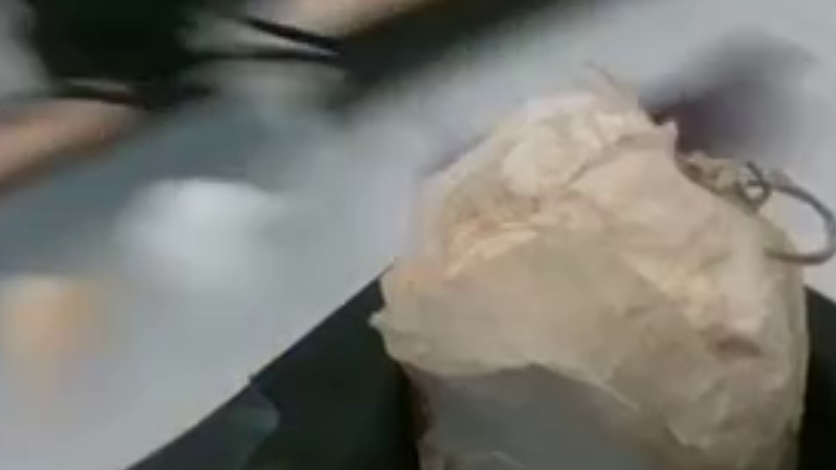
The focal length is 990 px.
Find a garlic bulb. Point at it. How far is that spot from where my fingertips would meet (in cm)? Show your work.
Where the fingertips would meet: pixel (596, 295), depth: about 10.9 cm
Garlic bulb: pixel (590, 346), depth: about 7.8 cm
Ahead = object depth - fingertip depth = 7.8 - 10.9 = -3.1 cm
Right of the fingertips: about -0.3 cm
Down from the fingertips: about -0.1 cm
Straight-line distance = sqrt(ahead^2 + right^2 + down^2) = sqrt((-3.1)^2 + (-0.3)^2 + (-0.1)^2) = 3.1 cm
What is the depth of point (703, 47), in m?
0.497
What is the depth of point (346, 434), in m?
0.067
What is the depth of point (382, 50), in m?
0.558
